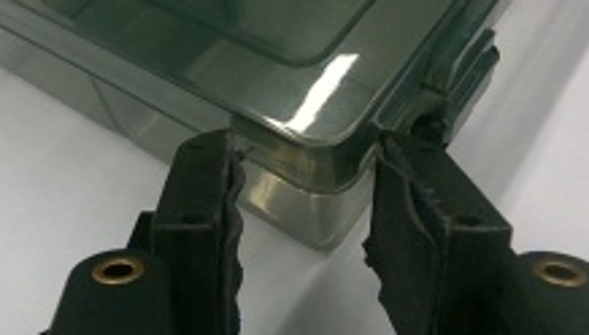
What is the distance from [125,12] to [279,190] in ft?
0.145

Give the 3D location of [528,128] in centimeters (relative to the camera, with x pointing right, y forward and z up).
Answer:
(5.9, 15.1, 1.0)

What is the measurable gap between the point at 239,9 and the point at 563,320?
2.97 inches

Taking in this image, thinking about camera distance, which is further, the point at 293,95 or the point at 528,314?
the point at 293,95

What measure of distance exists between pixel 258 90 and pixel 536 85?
92mm

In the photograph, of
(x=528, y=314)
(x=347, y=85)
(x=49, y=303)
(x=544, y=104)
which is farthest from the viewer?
(x=544, y=104)

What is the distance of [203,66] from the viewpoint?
10.2cm

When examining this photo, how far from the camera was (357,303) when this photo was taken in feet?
0.419

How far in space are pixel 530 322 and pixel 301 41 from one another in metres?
0.060

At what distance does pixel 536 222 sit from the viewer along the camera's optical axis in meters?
0.136

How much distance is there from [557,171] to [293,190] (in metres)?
0.074

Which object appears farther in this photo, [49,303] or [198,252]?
[49,303]

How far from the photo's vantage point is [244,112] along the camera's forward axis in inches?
3.83

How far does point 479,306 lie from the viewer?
7.4 centimetres

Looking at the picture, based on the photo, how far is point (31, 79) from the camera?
0.540 ft

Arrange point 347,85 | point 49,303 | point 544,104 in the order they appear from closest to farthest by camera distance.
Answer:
point 347,85 → point 49,303 → point 544,104

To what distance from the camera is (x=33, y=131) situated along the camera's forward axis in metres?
0.160

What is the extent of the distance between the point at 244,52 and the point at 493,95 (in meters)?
0.082

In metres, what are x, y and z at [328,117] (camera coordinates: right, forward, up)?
(0.005, 0.096, 0.008)

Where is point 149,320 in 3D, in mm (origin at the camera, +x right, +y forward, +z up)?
(-15, 60, -16)

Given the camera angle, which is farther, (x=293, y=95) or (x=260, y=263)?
(x=260, y=263)

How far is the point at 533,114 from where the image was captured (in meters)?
0.153

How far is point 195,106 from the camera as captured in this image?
10.1 cm
